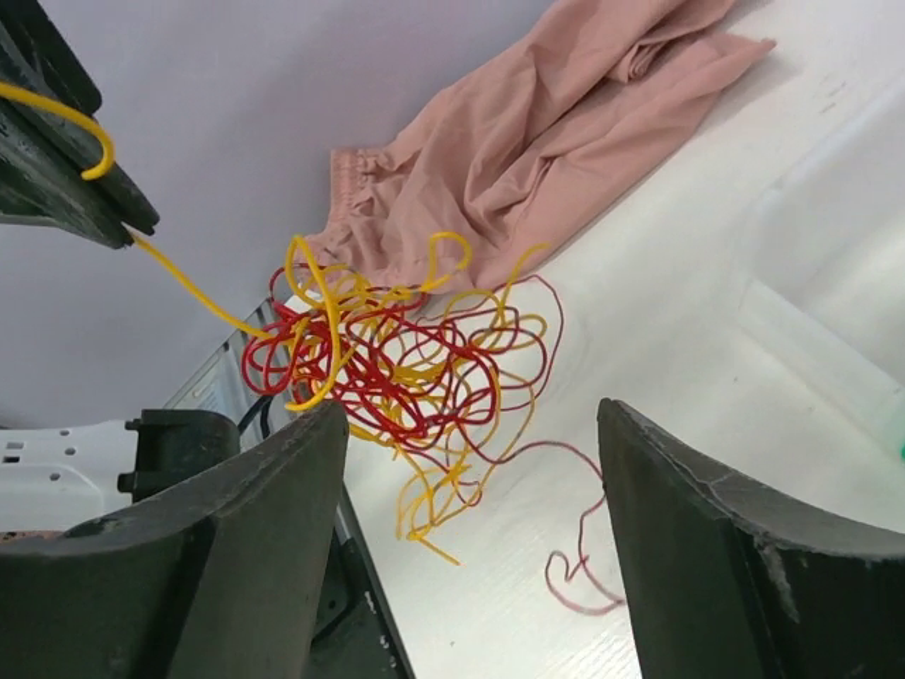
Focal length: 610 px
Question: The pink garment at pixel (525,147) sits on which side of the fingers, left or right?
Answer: Right

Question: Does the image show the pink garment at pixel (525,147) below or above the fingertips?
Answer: Above

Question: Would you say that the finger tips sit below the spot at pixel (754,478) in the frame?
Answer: No

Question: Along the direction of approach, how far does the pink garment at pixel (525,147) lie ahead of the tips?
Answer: About 39.2 centimeters

